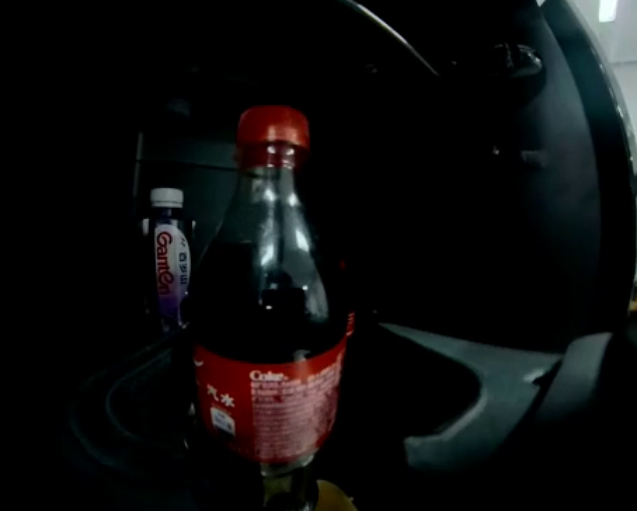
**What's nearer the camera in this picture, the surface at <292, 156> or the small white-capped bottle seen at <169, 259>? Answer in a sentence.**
The surface at <292, 156> sits closer.

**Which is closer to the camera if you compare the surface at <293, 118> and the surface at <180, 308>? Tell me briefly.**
Should be the surface at <293, 118>.

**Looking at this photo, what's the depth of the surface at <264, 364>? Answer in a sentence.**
It's 0.057m away.

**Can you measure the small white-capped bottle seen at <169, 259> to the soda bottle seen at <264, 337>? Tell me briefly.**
Just about 0.142m.

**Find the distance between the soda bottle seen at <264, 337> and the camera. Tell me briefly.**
Roughly 0.057m.

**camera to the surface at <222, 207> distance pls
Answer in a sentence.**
It's about 0.230m away.

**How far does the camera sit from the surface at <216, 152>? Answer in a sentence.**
The depth is 0.216m.

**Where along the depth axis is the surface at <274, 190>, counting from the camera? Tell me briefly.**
Roughly 0.067m from the viewpoint.

